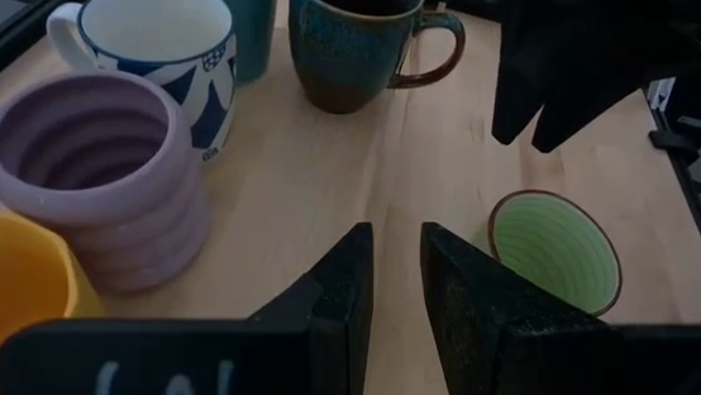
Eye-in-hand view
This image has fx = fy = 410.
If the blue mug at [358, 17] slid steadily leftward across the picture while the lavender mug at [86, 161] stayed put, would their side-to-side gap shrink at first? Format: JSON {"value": "yes"}
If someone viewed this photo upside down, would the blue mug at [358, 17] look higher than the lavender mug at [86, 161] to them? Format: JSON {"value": "no"}
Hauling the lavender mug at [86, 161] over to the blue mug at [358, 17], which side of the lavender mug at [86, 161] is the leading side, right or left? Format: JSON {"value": "right"}
